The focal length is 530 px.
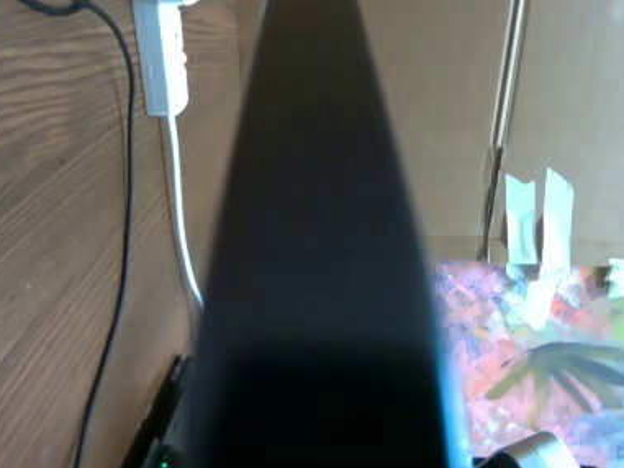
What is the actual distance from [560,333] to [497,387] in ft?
0.568

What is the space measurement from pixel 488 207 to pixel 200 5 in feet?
1.900

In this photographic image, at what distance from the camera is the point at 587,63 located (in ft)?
2.686

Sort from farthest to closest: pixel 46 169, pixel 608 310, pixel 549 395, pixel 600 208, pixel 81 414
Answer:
1. pixel 549 395
2. pixel 608 310
3. pixel 600 208
4. pixel 81 414
5. pixel 46 169

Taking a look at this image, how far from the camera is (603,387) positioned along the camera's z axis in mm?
1062

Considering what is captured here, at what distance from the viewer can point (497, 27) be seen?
31.78 inches

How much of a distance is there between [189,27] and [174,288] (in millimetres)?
296

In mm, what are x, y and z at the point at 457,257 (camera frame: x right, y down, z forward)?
(268, 43, 976)

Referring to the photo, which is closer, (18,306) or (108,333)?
(18,306)

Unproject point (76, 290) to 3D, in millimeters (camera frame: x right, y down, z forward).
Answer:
(-171, 41, 390)

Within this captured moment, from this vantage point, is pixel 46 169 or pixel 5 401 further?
pixel 46 169

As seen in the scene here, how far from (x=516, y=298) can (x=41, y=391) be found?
2.807ft

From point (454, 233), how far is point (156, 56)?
25.38 inches

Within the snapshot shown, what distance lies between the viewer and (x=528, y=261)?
0.964m

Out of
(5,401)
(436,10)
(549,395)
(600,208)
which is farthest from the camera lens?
(549,395)

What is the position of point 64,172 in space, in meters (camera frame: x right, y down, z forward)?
(-0.169, -0.042, 0.365)

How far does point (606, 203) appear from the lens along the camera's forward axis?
905 mm

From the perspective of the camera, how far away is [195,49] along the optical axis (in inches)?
24.45

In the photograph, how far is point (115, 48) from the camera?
16.78 inches

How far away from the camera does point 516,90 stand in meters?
0.844

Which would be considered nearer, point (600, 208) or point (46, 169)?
point (46, 169)

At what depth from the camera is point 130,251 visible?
47.7cm

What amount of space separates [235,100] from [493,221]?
1.617ft
